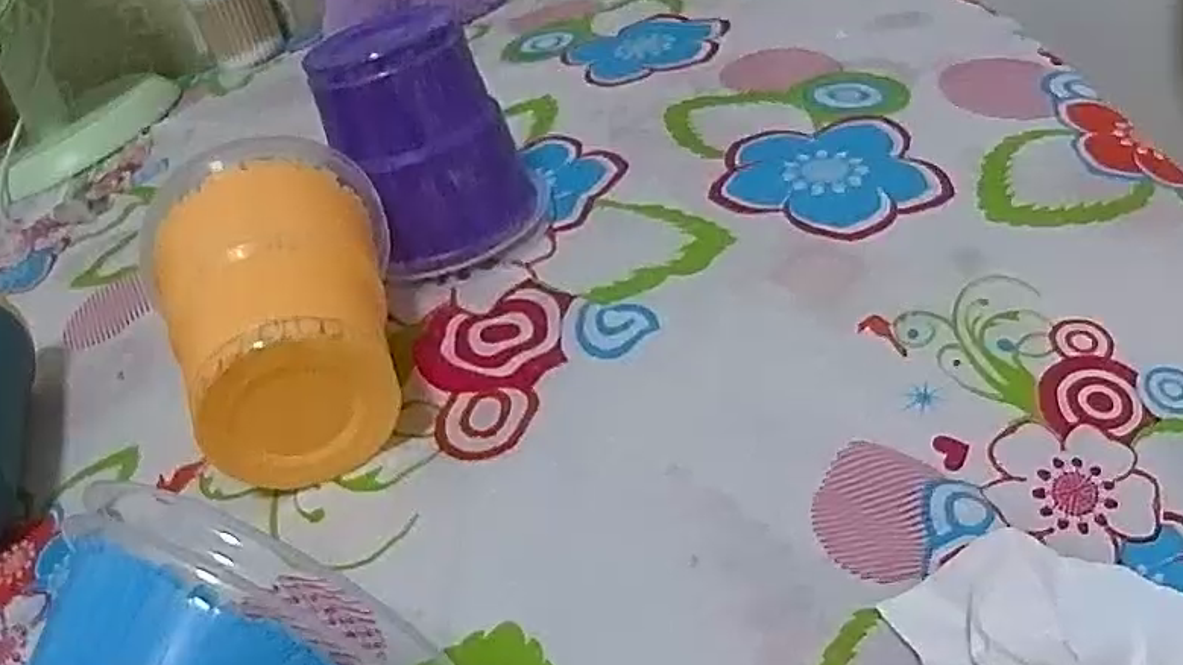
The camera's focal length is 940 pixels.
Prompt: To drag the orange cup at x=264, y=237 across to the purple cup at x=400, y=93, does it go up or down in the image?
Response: Up.

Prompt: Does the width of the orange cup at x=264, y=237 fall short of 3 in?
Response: Yep.

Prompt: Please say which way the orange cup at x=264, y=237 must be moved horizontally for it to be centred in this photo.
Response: Right.

